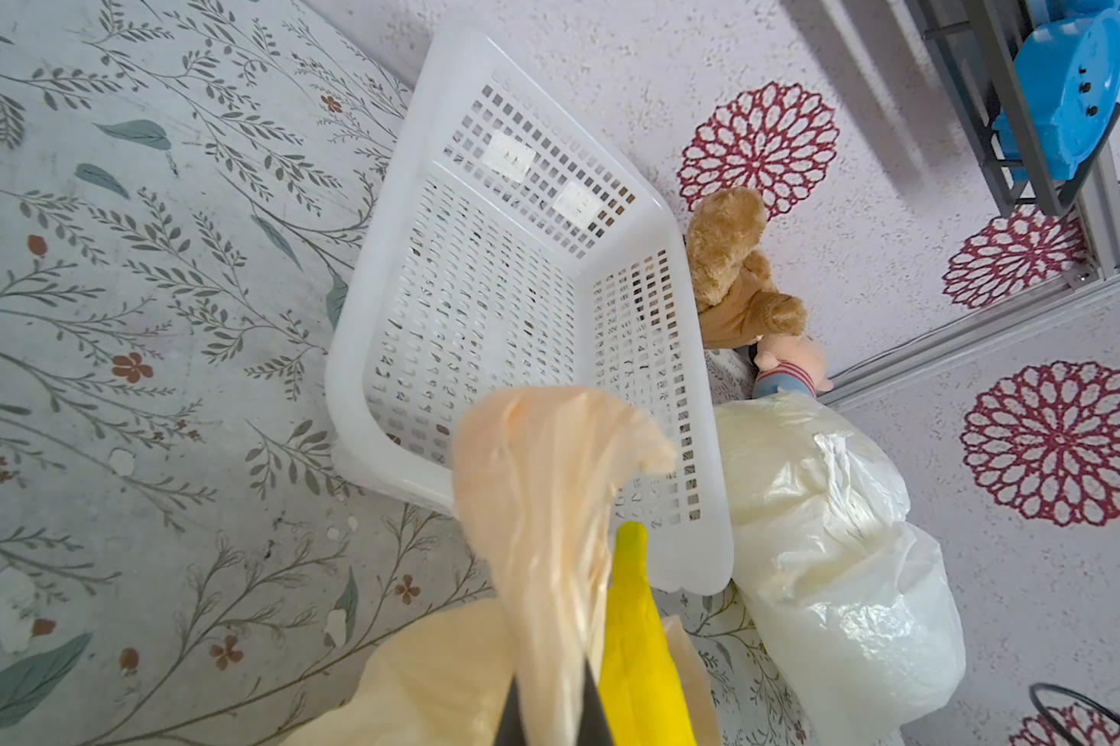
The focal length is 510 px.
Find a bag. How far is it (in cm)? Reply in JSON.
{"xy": [836, 572], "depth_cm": 41.0}
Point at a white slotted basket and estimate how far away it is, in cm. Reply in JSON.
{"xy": [520, 277], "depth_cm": 45.2}
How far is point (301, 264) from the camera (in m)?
0.314
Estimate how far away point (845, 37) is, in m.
0.468
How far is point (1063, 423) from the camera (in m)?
0.679
